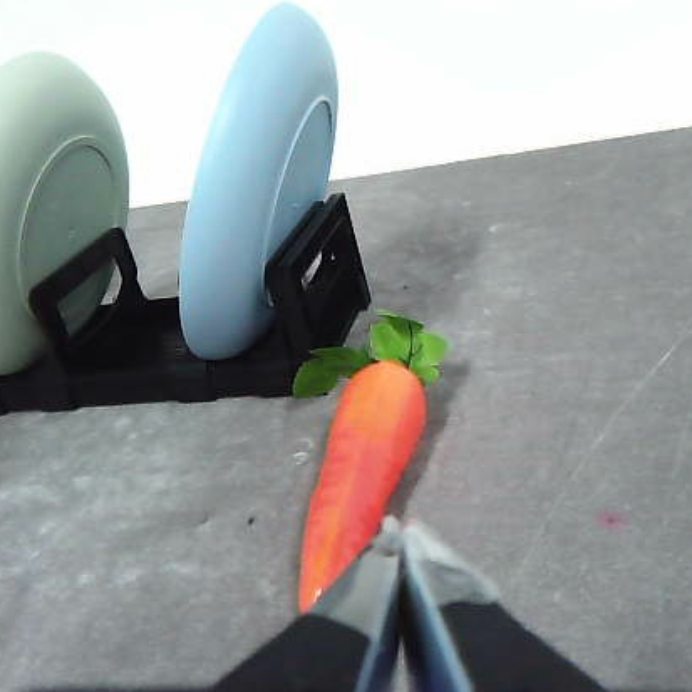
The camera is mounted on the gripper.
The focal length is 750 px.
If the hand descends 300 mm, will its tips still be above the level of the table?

no

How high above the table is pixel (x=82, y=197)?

109 mm

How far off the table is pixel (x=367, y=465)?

25 mm

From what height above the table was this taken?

217 mm

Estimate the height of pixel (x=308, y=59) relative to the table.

165 mm

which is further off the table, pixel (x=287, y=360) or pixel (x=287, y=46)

pixel (x=287, y=46)

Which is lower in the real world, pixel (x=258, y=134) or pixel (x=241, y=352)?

pixel (x=241, y=352)

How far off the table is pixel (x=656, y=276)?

0 mm

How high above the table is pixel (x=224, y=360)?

22 mm

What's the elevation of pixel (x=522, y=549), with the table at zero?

0 mm

